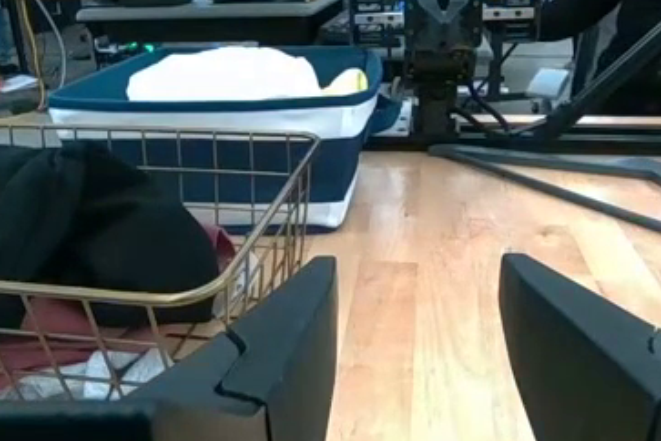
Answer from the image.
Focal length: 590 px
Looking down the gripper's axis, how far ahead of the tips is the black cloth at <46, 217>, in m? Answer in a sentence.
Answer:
The black cloth at <46, 217> is 0.183 m ahead.
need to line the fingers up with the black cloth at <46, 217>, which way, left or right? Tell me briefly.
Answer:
Left!
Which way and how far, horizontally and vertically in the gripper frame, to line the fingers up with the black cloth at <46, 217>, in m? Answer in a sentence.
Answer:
Move 0.175 m left and 0.072 m down.
